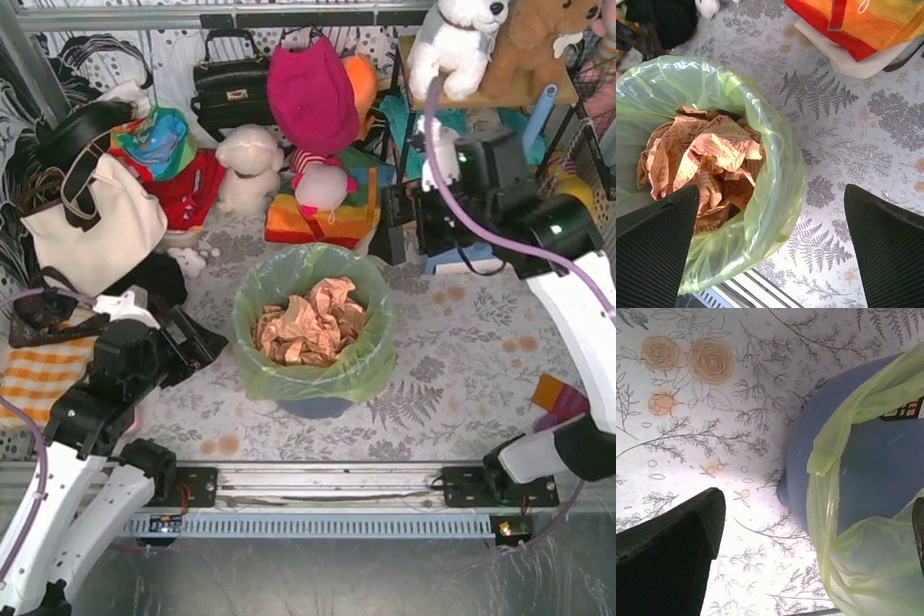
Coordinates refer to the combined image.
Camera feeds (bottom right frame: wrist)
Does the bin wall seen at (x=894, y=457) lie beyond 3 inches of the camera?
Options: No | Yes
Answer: Yes
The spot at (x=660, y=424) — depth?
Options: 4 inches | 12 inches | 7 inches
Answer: 12 inches
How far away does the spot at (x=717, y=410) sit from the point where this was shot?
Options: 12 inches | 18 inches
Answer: 12 inches
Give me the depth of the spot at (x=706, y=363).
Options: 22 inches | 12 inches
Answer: 12 inches
